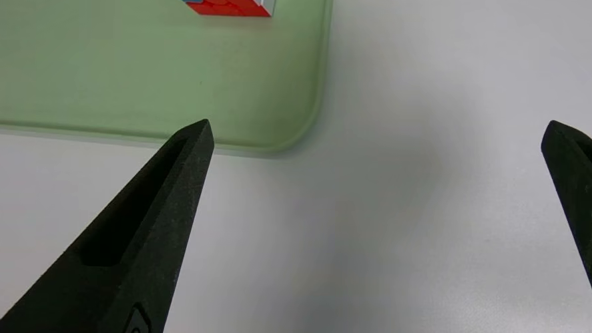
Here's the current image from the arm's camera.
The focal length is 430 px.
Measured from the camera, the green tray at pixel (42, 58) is 344 mm away.
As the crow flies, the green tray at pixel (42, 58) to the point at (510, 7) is 334 mm.
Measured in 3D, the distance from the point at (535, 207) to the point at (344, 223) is 109 mm.
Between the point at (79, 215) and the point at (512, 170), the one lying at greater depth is the point at (79, 215).
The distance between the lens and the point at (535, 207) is 228 mm.
